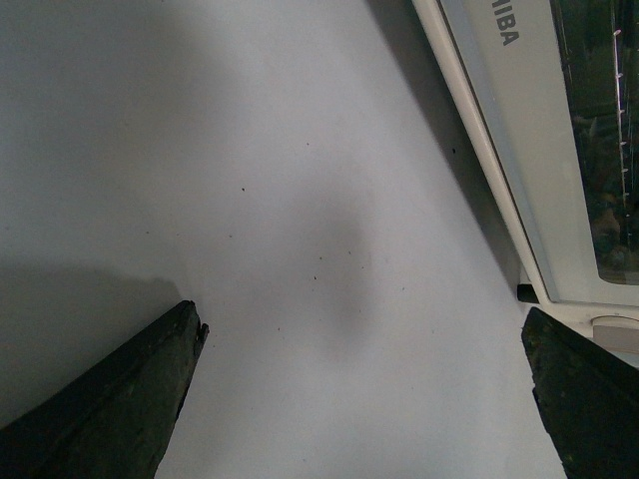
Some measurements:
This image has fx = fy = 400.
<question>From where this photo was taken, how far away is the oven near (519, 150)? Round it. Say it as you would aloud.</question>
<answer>nineteen centimetres</answer>
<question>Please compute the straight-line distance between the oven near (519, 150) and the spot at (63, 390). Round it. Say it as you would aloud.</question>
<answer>twenty centimetres</answer>
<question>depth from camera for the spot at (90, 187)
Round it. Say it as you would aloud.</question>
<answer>eight centimetres</answer>
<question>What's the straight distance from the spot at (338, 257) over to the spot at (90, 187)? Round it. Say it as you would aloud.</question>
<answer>nine centimetres</answer>
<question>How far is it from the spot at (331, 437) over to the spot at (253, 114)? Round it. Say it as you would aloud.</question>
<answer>twelve centimetres</answer>
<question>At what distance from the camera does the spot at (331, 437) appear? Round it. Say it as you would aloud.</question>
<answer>fifteen centimetres</answer>
